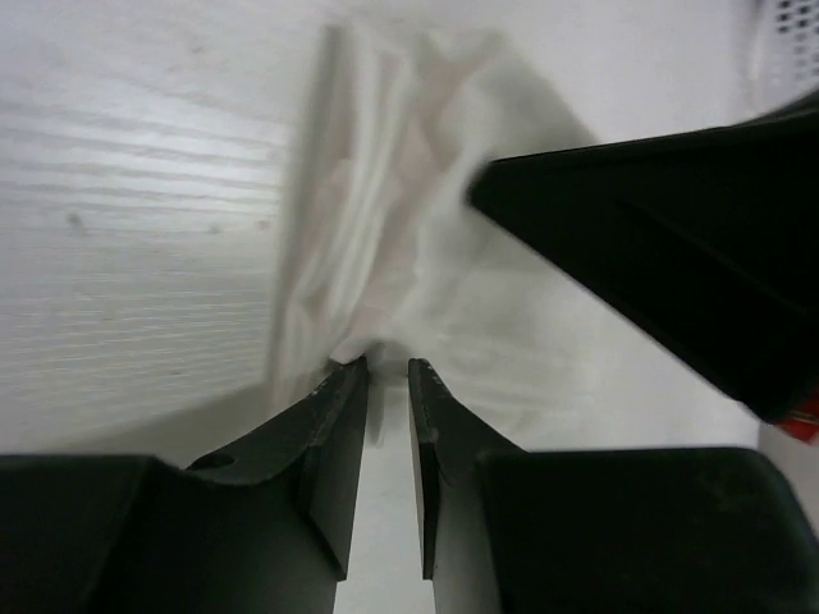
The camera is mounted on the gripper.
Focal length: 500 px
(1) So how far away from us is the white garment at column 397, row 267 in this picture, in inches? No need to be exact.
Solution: 6
